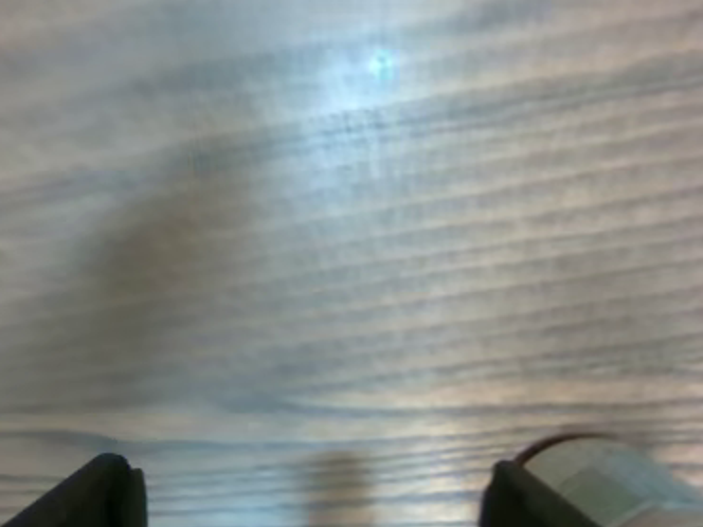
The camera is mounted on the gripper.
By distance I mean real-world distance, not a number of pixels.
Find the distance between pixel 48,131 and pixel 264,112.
Roughly 6.2 centimetres.

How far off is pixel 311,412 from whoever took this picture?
Looks like 19.8 centimetres.

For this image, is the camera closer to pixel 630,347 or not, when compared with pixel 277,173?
no

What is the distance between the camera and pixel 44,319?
17.9 centimetres or so.

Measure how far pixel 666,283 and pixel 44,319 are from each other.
Best guess: 20.1 centimetres.

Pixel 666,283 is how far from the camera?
Somewhere near 21.3 centimetres.

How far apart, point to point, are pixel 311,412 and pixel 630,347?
They're about 11.0 centimetres apart.

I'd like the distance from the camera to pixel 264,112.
Pixel 264,112 sits about 18.2 centimetres away.

